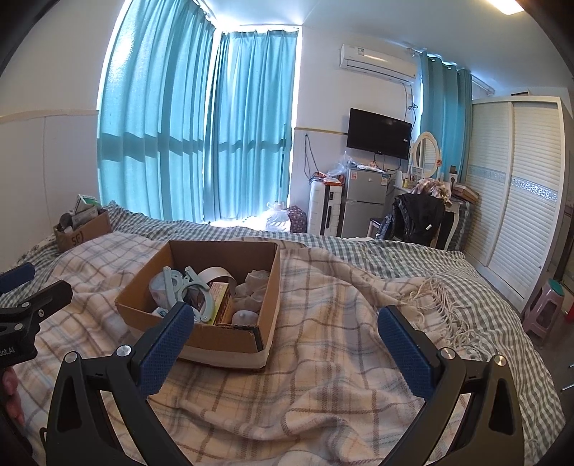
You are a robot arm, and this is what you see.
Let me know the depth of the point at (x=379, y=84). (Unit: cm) 180.4 cm
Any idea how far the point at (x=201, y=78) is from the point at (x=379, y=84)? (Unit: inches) 72.9 in
